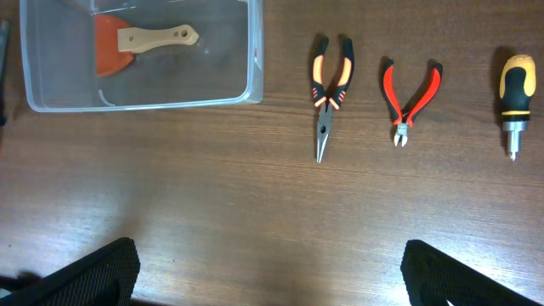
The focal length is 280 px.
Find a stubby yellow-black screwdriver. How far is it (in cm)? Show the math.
Location: (514, 90)
Edges: (517, 54), (517, 152)
Apparent size = 152 - 54 = 98 px
Actual size ≈ 11.3 cm
Depth = focal length × actual size / apparent size = 280 × 11.3 / 98 = 32.3 cm
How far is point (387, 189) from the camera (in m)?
0.369
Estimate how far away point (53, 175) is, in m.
0.489
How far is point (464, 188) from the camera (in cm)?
34.9
